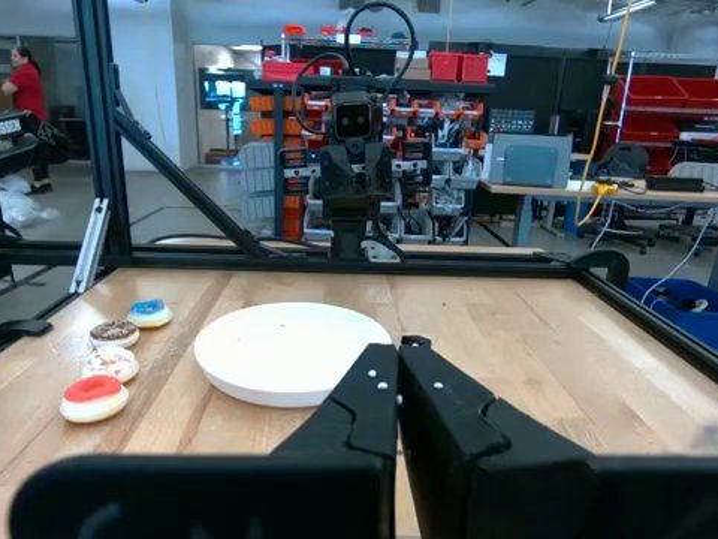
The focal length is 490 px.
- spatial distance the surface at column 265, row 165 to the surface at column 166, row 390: 243.4 cm
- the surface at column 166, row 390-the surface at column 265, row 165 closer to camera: the surface at column 166, row 390
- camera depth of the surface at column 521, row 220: 260.1 cm
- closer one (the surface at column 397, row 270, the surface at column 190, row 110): the surface at column 397, row 270
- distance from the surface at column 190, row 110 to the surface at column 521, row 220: 344.0 cm
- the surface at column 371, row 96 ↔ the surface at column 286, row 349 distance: 31.1 cm
